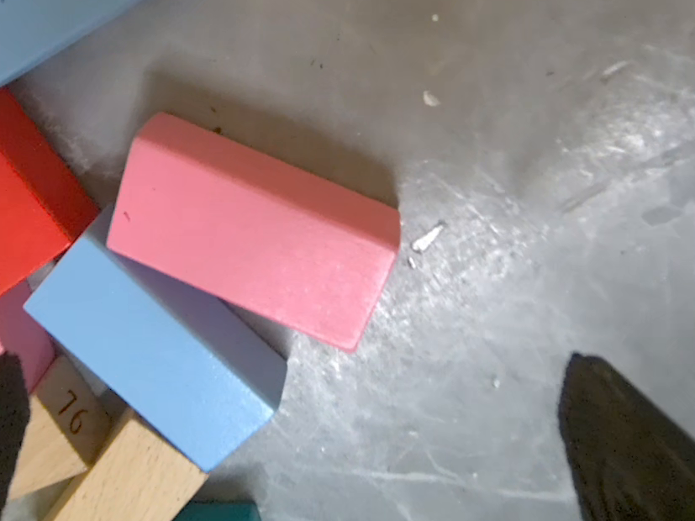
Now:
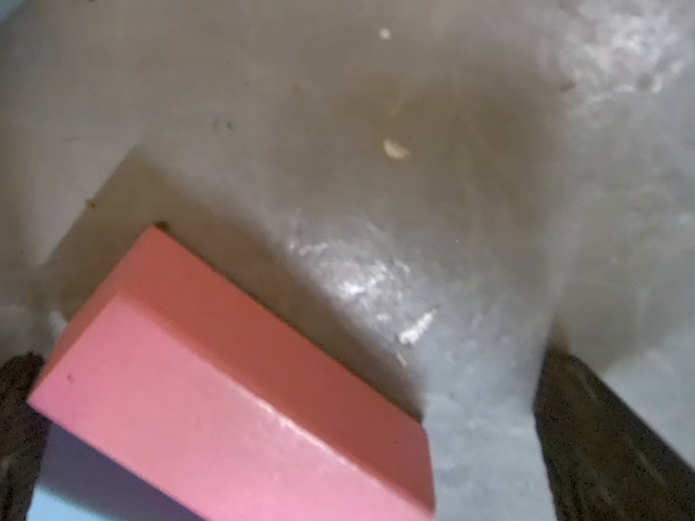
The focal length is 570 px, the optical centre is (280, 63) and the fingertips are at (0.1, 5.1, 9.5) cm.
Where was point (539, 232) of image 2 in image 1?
[521, 175]
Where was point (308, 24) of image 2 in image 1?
[385, 4]
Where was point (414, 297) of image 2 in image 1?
[427, 212]
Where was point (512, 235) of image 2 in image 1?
[502, 174]
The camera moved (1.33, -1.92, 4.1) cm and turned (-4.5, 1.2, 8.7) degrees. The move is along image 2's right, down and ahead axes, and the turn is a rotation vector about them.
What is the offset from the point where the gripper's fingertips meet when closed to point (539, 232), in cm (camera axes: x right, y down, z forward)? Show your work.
In image 1: (521, 175)
Lens distortion: small
With the camera's turn undone = (521, 175) rotated by (4.5, -1.2, -8.7) degrees = (515, 93)
Parallax in y = 93 - 232 = -139 px
Pixels from centre = 93 - 63 = 30 px
Depth = (focal length * move down - pixels from centre * move ahead) / parallax = (570 * (-1.92) - 30 * 4.1) / (-139) = (-1094.4 - 123) / (-139) = -1217.4 / (-139) = 8.8 cm
Right of the camera ≈ 4.0 cm
Down from the camera ≈ 2.4 cm
From the fingertips = (right, down, depth) - fingertips = (4.0, 2.4, 8.8) - (0.1, 5.1, 9.5) = (3.9, -2.7, -0.7) cm
Between the fingers? no
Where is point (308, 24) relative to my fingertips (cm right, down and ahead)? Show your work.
In image 1: (385, 4)
Lens distortion: small
With the camera's turn undone = (385, 4) rotated by (4.5, -1.2, -8.7) degrees = (360, -56)
Parallax in y = -56 - 24 = -80 px
Pixels from centre = -56 - 63 = -119 px
Depth = (focal length * move down - pixels from centre * move ahead) / parallax = (570 * (-1.92) - (-119) * 4.1) / (-80) = (-1094.4 - (-487.9)) / (-80) = -606.5 / (-80) = 7.6 cm
Right of the camera = (x - centre x) * depth / focal length = (308 - 280) * 7.6 / 570 = 0.4 cm
Down from the camera = (y - centre y) * depth / focal length = (24 - 63) * 7.6 / 570 = -0.5 cm
From the fingertips = (right, down, depth) - fingertips = (0.4, -0.5, 7.6) - (0.1, 5.1, 9.5) = (0.3, -5.6, -1.9) cm
Between the fingers? no
